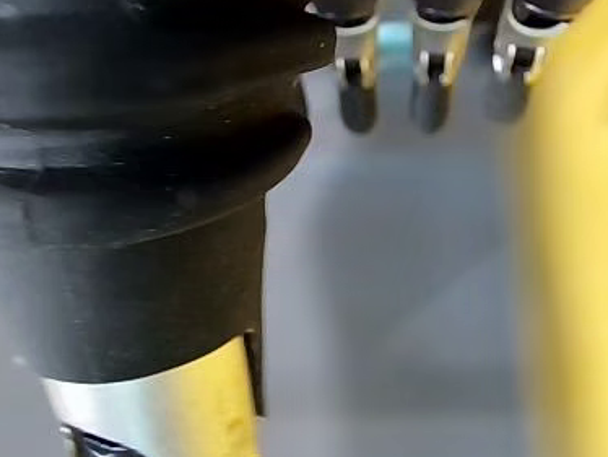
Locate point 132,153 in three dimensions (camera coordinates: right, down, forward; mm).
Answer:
(-19, -9, 58)

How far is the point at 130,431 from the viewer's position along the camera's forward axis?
83 mm

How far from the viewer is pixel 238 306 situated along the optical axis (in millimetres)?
80

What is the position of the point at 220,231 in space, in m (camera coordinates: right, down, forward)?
(-0.011, 0.000, 0.071)

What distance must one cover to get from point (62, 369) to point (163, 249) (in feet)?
0.078

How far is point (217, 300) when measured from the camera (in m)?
0.076

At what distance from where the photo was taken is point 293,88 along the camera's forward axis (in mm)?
70

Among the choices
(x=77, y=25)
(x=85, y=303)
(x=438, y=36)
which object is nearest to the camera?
(x=77, y=25)

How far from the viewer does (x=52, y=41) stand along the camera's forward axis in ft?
0.156

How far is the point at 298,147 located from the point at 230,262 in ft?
0.064

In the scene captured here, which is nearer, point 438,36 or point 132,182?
point 132,182

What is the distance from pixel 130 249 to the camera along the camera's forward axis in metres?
0.066

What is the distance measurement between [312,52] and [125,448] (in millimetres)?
67

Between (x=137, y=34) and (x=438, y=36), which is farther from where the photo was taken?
(x=438, y=36)

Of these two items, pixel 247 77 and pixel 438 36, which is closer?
pixel 247 77

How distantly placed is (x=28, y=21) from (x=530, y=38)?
125mm

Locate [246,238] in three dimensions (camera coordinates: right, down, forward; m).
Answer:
(-0.008, 0.001, 0.075)

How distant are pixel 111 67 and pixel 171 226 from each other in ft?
0.065

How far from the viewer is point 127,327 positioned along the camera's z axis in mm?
72

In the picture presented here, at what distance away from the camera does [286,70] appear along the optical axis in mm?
61

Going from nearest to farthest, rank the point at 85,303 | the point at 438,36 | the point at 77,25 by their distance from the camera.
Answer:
1. the point at 77,25
2. the point at 85,303
3. the point at 438,36

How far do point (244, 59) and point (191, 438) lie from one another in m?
0.063

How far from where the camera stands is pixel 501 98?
0.156 metres
